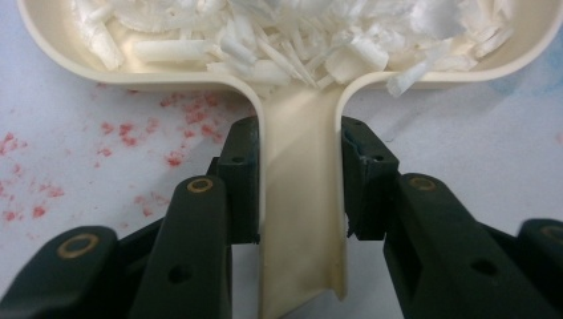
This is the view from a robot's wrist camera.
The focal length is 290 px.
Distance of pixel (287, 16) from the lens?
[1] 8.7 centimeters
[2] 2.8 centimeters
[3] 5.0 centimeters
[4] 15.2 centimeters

1

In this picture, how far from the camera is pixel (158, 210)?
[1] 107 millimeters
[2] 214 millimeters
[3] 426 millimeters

1

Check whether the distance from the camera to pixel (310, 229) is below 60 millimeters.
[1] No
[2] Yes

1

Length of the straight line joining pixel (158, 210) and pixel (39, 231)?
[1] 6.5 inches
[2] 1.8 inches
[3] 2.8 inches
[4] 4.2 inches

2

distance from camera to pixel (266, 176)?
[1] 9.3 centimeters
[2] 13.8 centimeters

1

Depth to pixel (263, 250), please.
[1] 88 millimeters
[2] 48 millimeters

1

